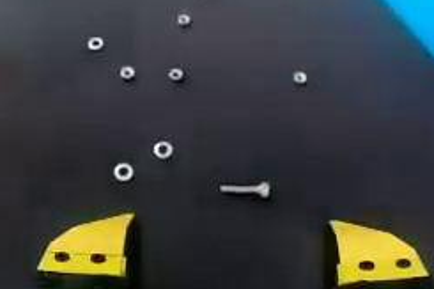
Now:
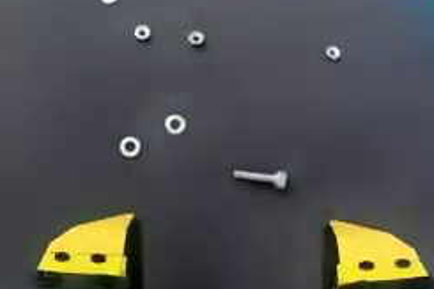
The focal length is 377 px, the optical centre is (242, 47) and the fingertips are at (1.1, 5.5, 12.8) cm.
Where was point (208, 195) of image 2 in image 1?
[197, 209]
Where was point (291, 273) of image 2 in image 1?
[284, 276]
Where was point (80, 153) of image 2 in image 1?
[77, 180]
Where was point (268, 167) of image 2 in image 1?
[252, 180]
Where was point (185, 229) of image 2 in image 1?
[178, 241]
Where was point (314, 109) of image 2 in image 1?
[289, 127]
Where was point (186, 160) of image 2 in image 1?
[176, 180]
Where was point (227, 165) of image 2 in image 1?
[214, 182]
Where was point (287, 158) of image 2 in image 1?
[269, 172]
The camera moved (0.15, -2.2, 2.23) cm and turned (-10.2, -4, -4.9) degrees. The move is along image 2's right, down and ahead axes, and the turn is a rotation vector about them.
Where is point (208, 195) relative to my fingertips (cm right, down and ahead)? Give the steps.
In image 1: (197, 209)
Lens distortion: noticeable, but triangulation still works here
Corrected for the turn = (197, 209) rotated by (10.2, 4, 4.9) degrees = (215, 131)
Parallax in y = 131 - 195 = -64 px
Pixels from centre = 131 - 47 = 84 px
Depth = (focal length * move down - pixels from centre * move ahead) / parallax = (377 * (-2.2) - 84 * 2.23) / (-64) = (-829.4 - 187.32) / (-64) = -1016.72 / (-64) = 15.9 cm
Right of the camera ≈ -1.5 cm
Down from the camera ≈ 6.6 cm
Offset = (right, down, depth) - fingertips = (-1.5, 6.6, 15.9) - (1.1, 5.5, 12.8) = (-2.6, 1.1, 3.1) cm
Would the fingertips close on that exact spot? no
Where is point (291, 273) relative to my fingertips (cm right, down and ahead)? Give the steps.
In image 1: (284, 276)
Lens distortion: noticeable, but triangulation still works here
Corrected for the turn = (284, 276) rotated by (10.2, 4, 4.9) degrees = (291, 197)
Parallax in y = 197 - 273 = -76 px
Pixels from centre = 197 - 47 = 150 px
Depth = (focal length * move down - pixels from centre * move ahead) / parallax = (377 * (-2.2) - 150 * 2.23) / (-76) = (-829.4 - 334.5) / (-76) = -1163.9 / (-76) = 15.3 cm
Right of the camera ≈ 2.3 cm
Down from the camera ≈ 10.6 cm
Offset = (right, down, depth) - fingertips = (2.3, 10.6, 15.3) - (1.1, 5.5, 12.8) = (1.2, 5.1, 2.5) cm
Would the fingertips close on that exact spot? no
